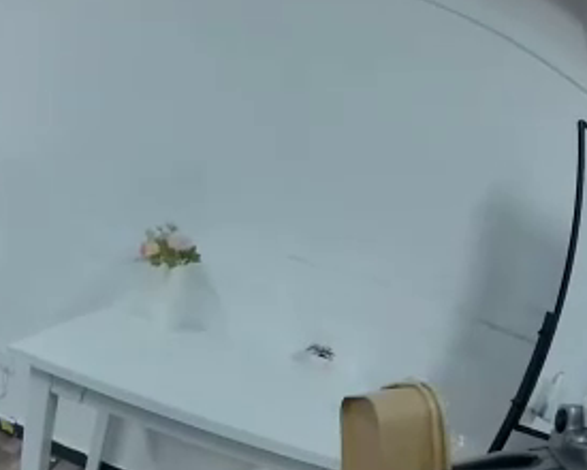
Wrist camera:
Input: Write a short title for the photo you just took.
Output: Flowers on a White Table
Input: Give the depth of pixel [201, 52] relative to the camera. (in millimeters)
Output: Approximately 1111 mm.
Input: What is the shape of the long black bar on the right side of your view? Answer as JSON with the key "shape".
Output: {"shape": "curved"}
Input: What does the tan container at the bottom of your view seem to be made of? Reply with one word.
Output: Cardboard
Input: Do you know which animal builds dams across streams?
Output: The beaver
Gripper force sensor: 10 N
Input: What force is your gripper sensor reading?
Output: My gripper force sensor reads 10 N.
